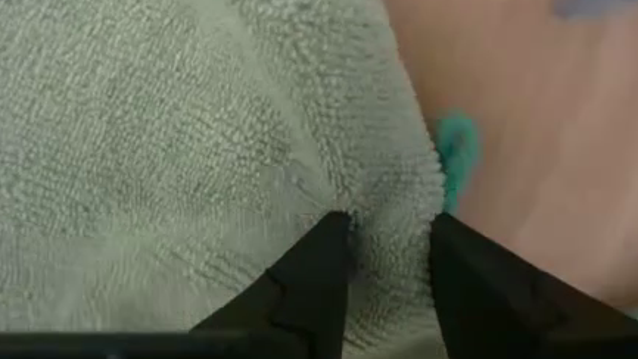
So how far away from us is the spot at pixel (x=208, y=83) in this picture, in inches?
Approximately 4 inches.
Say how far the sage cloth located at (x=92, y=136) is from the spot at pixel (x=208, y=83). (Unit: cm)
That's roughly 3 centimetres.
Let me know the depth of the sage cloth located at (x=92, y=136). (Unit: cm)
10 centimetres, roughly.
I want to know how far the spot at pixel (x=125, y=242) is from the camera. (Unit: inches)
Its depth is about 4 inches.
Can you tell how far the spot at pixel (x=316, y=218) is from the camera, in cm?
Maybe 10 centimetres.
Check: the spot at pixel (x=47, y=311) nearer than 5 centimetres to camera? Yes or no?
No.
